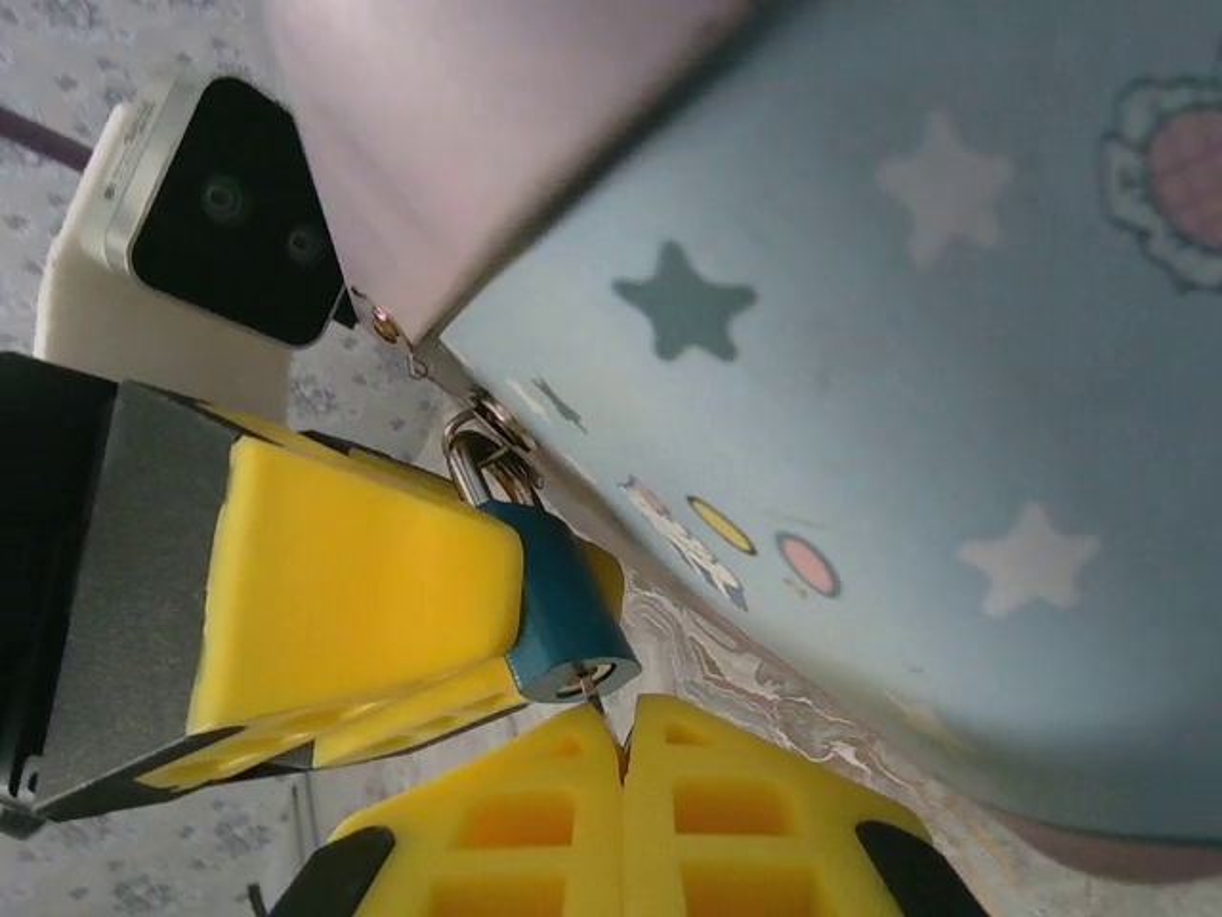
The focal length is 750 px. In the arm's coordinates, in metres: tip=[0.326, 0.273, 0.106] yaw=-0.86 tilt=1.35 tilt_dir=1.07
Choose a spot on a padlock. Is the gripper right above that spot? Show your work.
Padlock: pixel (569, 650)
Going straight down, the gripper lands at: (621, 741)
Error right in the picture ~ 0.007 m (measured parallel to the ground, though from here the point appears left of the landing spot)
Error up in the picture ~ 0.006 m
Picture right, in the arm's axes = (cos(yaw), sin(yaw)) = (cos(-0.86), sin(-0.86)) = (0.652, -0.758)
Picture up, in the arm's axes = (-sin(yaw), cos(yaw)) = (0.758, 0.652)
Move = error right * picture right + error up * picture up = 0.007 * (0.652, -0.758) + 0.006 * (0.758, 0.652) = (0.009, -0.001) m
Target = tip + move = (0.326, 0.273) + (0.009, -0.001) = (0.335, 0.272) m
Length of the move = sqrt(0.009**2 + (-0.001)**2) = 0.009 m
Lined up (within 0.02 m)? 0.009 < 0.02, so yes
